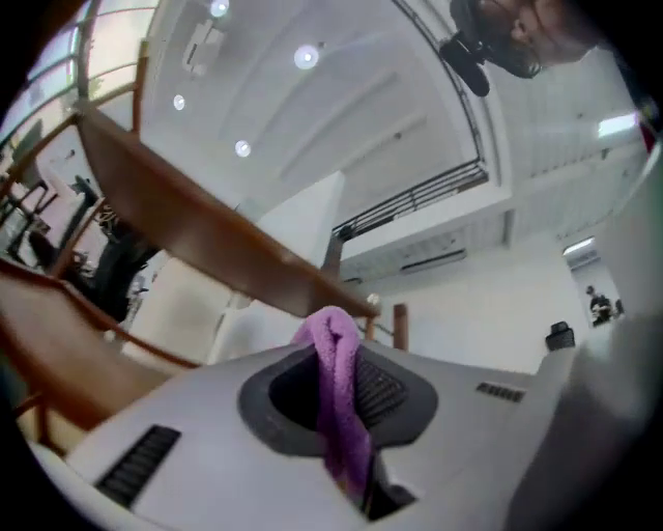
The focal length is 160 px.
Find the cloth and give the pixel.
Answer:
[337, 404]

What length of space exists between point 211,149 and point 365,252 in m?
5.937

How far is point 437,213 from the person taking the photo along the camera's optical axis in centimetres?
188.4

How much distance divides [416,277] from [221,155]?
6807 millimetres

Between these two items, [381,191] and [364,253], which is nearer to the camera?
[364,253]

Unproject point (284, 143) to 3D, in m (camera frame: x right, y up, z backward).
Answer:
(-1.525, 3.876, -4.105)

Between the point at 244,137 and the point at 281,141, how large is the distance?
121.0cm

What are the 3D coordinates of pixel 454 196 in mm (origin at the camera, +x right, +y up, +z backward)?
(1739, 985, -1788)

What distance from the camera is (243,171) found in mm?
4571

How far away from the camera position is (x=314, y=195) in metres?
1.363

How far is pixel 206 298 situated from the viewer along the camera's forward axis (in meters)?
0.403

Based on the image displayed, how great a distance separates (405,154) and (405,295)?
407.5 cm

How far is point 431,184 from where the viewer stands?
2522 millimetres

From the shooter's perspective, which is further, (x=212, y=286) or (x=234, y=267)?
(x=212, y=286)

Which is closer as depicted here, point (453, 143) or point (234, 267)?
point (234, 267)

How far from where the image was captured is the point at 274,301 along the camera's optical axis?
32.1 cm

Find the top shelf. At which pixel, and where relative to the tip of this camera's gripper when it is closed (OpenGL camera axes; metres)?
(208, 232), offset (-0.139, 0.088, -0.028)

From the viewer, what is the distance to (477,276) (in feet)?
6.805

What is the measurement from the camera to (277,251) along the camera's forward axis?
151 millimetres
